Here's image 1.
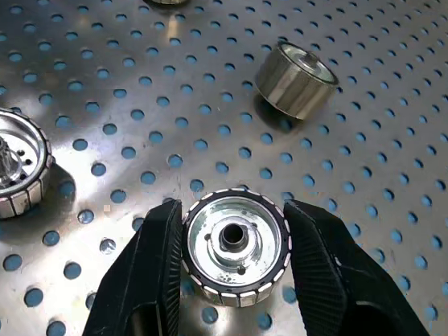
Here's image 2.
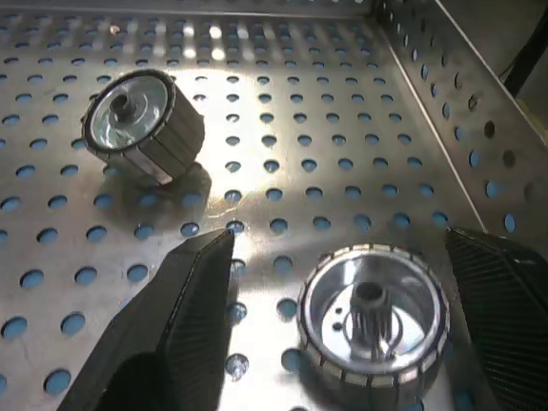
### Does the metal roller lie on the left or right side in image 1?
right

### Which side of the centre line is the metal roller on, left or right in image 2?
left

